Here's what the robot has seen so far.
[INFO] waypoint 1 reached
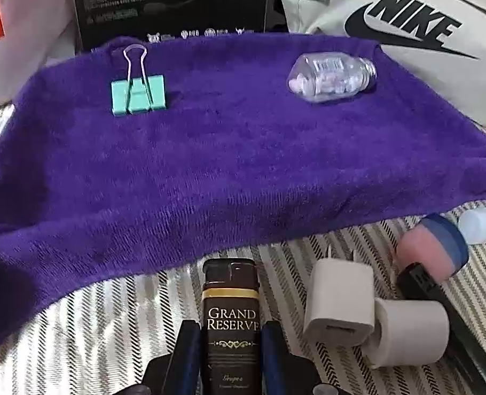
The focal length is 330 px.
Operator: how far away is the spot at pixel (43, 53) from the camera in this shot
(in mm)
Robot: Approx. 270 millimeters
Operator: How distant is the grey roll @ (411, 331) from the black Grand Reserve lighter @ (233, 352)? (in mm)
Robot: Approx. 70 millimeters
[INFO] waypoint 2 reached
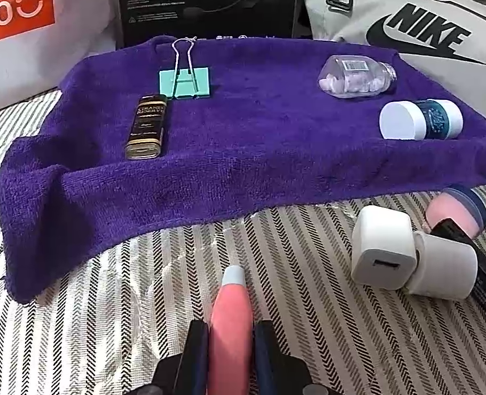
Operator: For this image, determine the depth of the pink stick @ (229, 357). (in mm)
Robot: Approx. 100 millimeters
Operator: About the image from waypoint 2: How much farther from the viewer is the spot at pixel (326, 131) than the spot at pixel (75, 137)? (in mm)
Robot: Approx. 47 millimeters
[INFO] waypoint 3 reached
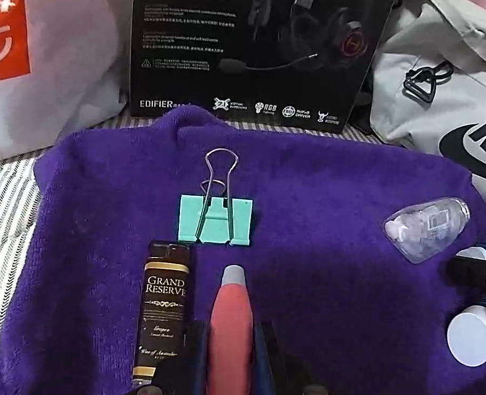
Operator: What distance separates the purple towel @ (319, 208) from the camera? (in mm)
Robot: Approx. 226 millimeters
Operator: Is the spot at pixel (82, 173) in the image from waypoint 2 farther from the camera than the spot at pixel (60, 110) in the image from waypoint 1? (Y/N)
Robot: N
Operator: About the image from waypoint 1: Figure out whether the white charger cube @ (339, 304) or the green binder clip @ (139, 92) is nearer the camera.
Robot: The white charger cube
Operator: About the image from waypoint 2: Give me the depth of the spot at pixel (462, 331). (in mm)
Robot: Approx. 122 millimeters
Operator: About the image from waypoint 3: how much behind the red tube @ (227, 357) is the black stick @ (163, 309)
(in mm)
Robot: Approx. 43 millimeters
